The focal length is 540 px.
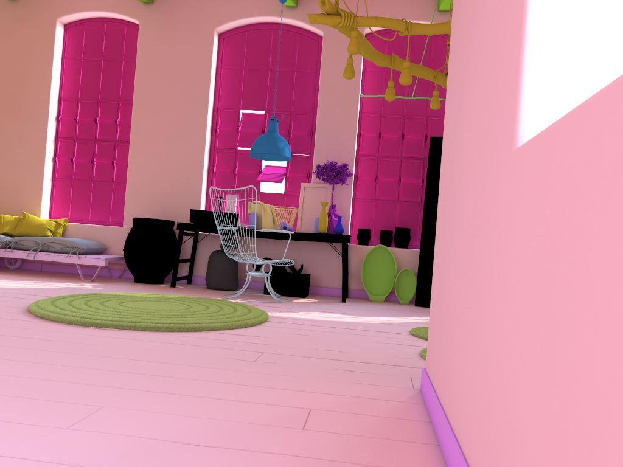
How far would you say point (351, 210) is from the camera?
733 cm

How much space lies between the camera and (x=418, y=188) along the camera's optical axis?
23.9 ft

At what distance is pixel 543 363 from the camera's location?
3.00ft

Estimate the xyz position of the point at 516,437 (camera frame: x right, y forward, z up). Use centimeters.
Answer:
(39, 104, -38)

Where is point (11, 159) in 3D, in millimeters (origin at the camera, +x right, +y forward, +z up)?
(-4290, 7710, 1154)

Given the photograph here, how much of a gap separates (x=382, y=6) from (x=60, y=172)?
5.12m

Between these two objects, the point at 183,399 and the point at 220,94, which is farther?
the point at 220,94

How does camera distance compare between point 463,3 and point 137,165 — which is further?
point 137,165

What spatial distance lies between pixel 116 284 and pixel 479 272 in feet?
19.1

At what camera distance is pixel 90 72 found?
25.7 ft

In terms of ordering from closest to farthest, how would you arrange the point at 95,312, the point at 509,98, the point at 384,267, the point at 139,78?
the point at 509,98
the point at 95,312
the point at 384,267
the point at 139,78

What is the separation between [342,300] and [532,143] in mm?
5470

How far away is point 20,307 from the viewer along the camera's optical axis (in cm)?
424

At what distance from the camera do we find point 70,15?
7675 mm

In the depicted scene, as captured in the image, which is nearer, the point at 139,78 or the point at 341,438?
the point at 341,438

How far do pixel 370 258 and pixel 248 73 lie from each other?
122 inches

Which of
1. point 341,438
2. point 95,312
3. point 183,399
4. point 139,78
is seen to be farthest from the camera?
point 139,78

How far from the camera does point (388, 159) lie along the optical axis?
7.33m

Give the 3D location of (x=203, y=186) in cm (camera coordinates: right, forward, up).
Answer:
(-149, 744, 74)

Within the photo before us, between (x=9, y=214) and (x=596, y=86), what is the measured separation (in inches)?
321

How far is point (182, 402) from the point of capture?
85.0 inches

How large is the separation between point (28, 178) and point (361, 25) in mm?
5709

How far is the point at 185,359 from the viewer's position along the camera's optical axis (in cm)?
289
